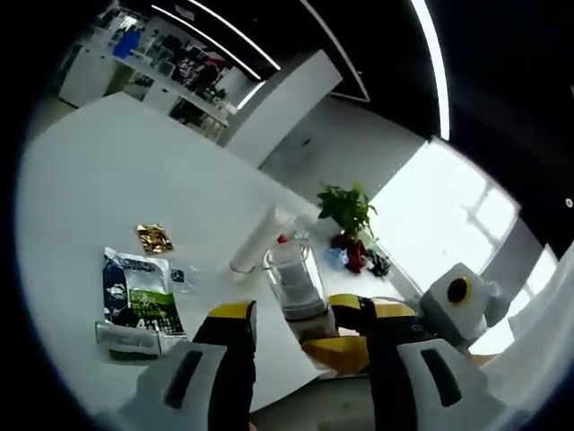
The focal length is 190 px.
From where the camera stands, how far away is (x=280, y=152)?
3.493 meters

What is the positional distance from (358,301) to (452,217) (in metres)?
2.341

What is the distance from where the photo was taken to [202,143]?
0.818m

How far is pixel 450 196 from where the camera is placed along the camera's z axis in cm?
181.9

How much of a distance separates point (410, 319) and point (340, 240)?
1.067m

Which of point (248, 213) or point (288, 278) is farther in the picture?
point (248, 213)

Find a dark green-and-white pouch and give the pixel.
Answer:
[137, 292]

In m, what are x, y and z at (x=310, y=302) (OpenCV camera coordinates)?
(0.003, 0.046, 0.101)

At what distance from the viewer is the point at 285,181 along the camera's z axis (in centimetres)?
328.2

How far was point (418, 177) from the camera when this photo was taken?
210.0 cm

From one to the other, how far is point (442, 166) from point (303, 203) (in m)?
1.945

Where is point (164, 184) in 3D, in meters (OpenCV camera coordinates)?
(-0.363, -0.094, 0.381)

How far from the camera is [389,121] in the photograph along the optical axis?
2.496 metres

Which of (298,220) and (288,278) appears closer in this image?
(288,278)

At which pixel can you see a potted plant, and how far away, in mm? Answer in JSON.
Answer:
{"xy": [346, 208], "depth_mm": 1016}

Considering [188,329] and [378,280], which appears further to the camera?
[378,280]

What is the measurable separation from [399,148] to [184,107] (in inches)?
137.04

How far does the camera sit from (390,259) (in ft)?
6.726

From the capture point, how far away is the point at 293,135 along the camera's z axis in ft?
11.287
